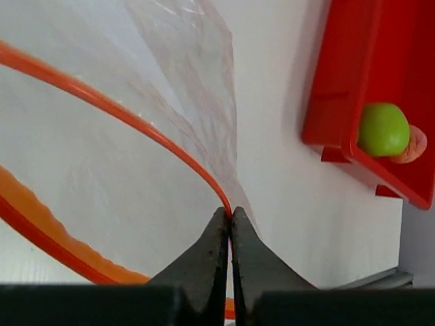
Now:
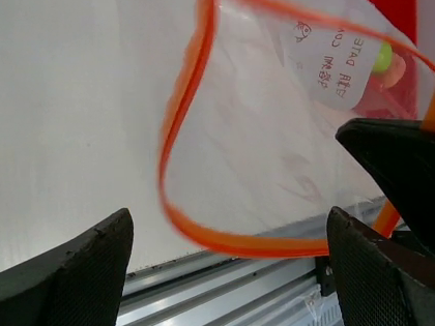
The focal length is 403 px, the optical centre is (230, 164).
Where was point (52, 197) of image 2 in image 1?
out of view
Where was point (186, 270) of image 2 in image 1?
out of view
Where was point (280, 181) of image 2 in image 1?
hidden
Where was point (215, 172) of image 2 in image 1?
hidden
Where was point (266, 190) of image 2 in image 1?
hidden
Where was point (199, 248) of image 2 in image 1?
out of view
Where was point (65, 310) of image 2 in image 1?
on the gripper
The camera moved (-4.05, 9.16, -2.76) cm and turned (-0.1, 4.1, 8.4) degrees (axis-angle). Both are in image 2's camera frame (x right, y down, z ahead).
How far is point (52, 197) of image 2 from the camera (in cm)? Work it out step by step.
In image 1: out of view, so can't triangulate
Depth ≈ 27.2 cm
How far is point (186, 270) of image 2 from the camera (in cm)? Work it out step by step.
In image 1: out of view, so can't triangulate
Depth ≈ 36.4 cm
